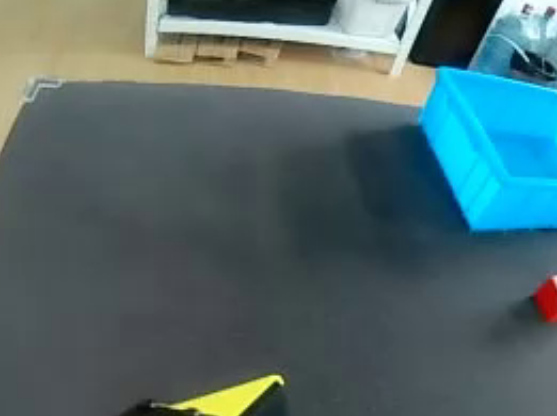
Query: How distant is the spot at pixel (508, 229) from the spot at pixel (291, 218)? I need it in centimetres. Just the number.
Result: 20.5
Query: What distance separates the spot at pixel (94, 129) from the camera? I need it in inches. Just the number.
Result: 15.2
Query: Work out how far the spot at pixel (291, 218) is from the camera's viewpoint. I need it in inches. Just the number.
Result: 14.0
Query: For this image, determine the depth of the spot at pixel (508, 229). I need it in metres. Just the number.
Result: 0.379
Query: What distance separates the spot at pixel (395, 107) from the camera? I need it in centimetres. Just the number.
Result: 48.6
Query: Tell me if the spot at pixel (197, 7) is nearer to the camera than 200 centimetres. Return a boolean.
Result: true
